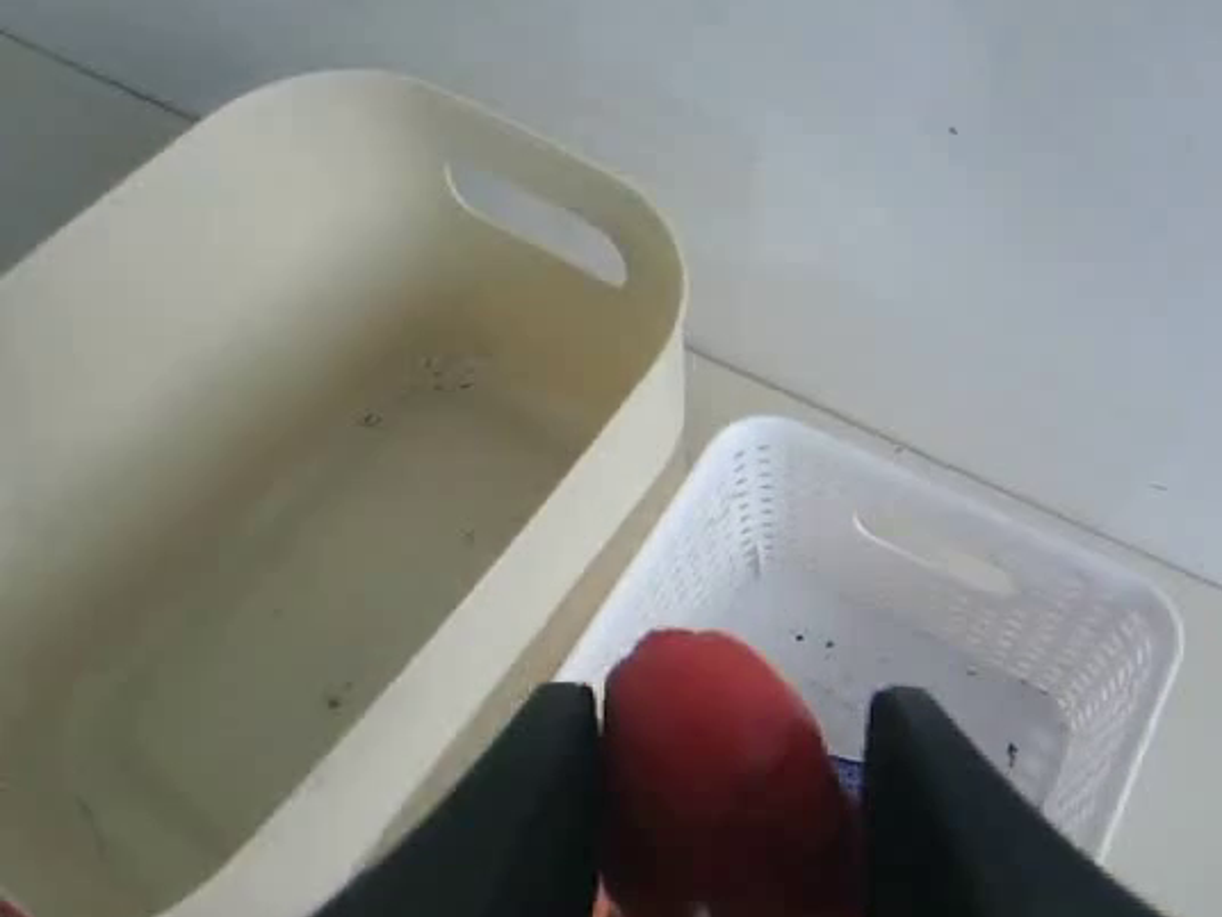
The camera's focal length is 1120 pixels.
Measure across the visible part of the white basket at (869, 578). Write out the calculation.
Physical span ≈ 14.5 cm
Edge pixels: (649, 540), (1159, 711)
Span in the image = √((1159 - 649)² + (711 - 540)²) = 538 px
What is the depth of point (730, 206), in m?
0.383
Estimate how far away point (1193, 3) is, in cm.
24.3
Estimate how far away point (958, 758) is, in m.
0.096
